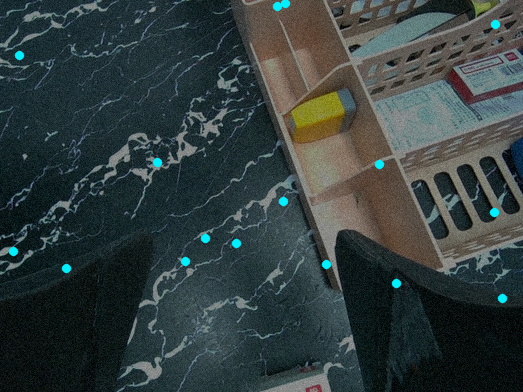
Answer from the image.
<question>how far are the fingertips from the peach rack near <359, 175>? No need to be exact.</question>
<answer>Around 132 millimetres</answer>
